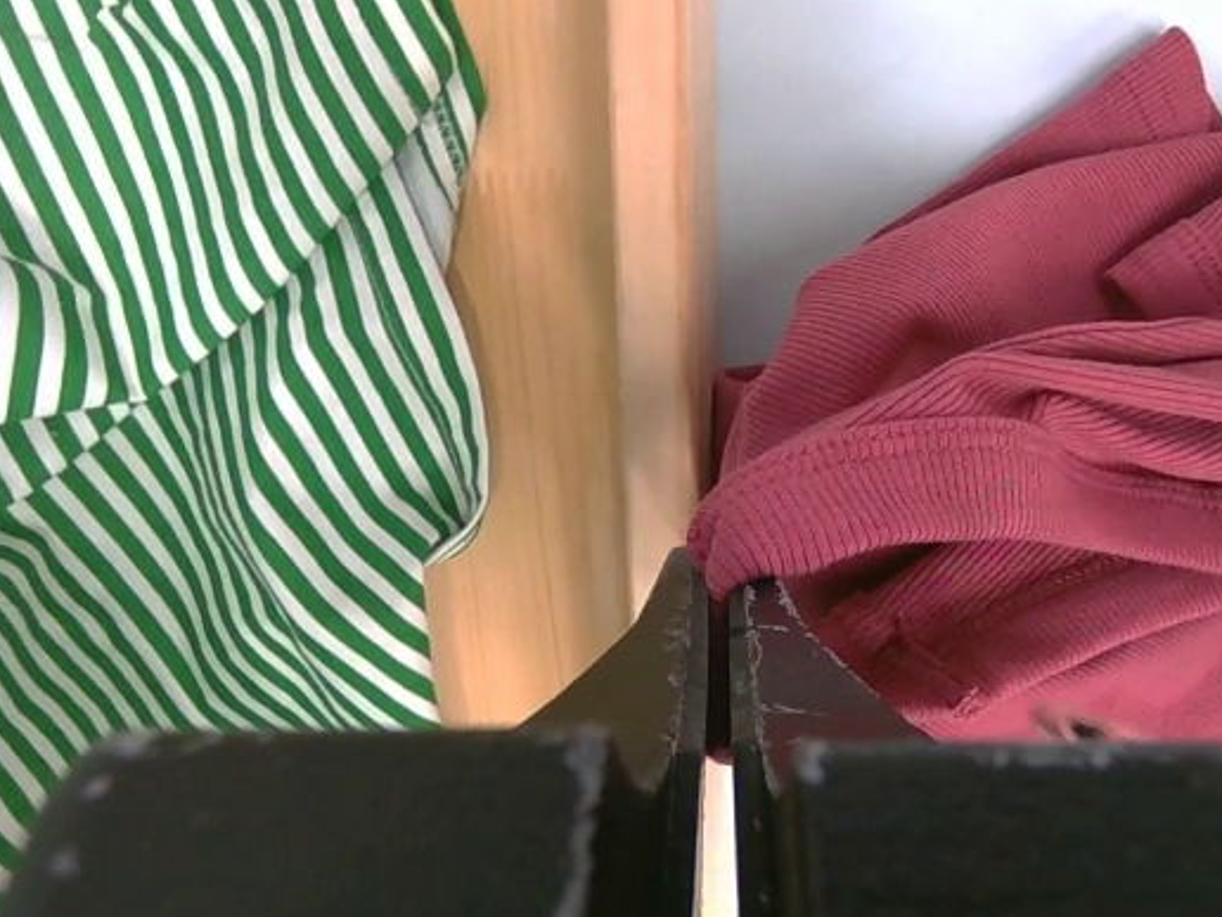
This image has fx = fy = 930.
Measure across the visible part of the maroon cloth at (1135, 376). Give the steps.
Real size ≈ 15.2 cm
Endpoints: (1067, 707), (1200, 67)
Size in the image = sqrt((1200 - 1067)^2 + (707 - 67)^2) = 654 px
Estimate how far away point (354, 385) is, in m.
0.24
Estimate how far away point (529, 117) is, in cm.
23.5
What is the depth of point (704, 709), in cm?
8.4
